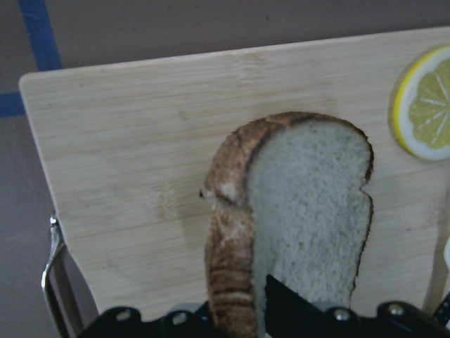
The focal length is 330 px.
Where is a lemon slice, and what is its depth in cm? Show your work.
Location: (422, 100)
Opposite edges: (421, 58), (421, 157)
Size in the image = 157 − 58 = 99 px
Actual size ≈ 5.1 cm
Depth = focal length × actual size / size in the image = 330 × 5.1 / 99 = 17.0 cm
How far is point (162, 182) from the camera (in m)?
0.151
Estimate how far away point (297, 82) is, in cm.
15.1
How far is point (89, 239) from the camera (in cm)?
15.2
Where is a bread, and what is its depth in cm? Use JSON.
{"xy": [286, 176], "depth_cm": 14.1}
